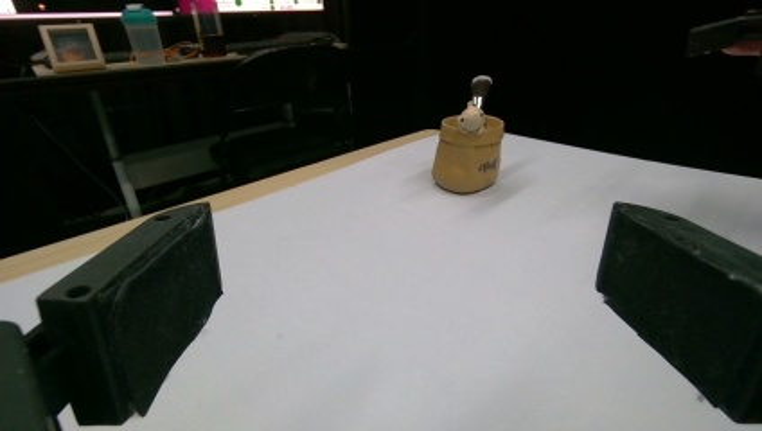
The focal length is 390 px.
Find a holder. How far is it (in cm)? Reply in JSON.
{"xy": [466, 155], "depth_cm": 45.1}
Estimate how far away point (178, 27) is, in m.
1.540
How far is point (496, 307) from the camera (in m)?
0.294
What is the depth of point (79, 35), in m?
1.057
